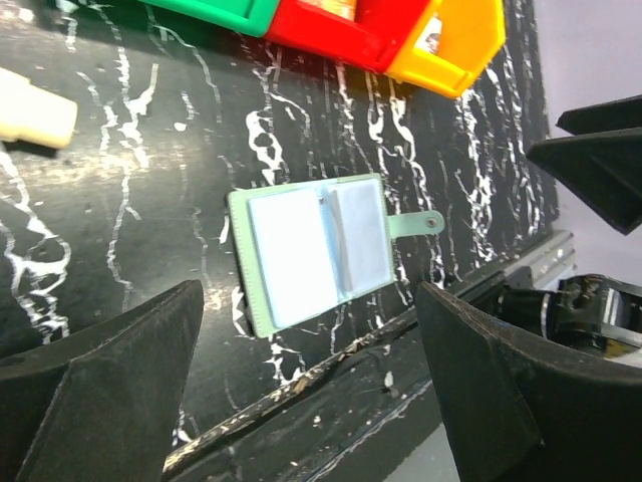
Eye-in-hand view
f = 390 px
Say how much deeper the spot at pixel (x=374, y=249) sits than the spot at pixel (x=199, y=435). Roughly is fine.

about 10 cm

Say how much deeper the spot at pixel (x=349, y=78) sits than the spot at pixel (x=85, y=303). Roughly is fine.

about 13 cm

Say how much deeper the spot at pixel (x=365, y=270) sits than the spot at pixel (x=59, y=309). Roughly is fine.

about 14 cm

Taking depth into account, what's the distance between the spot at pixel (x=374, y=249) and the spot at pixel (x=365, y=270)? Roughly is fine.

about 2 cm

What is the distance between the spot at pixel (x=85, y=303) and the spot at pixel (x=199, y=435), measured point to point? Roughly is fine.

about 11 cm

i need the depth for the spot at pixel (x=556, y=350)
Roughly is fine.

about 8 cm

What distance is there between the spot at pixel (x=349, y=78) and the spot at pixel (x=556, y=350)? Roughly is fine.

about 31 cm

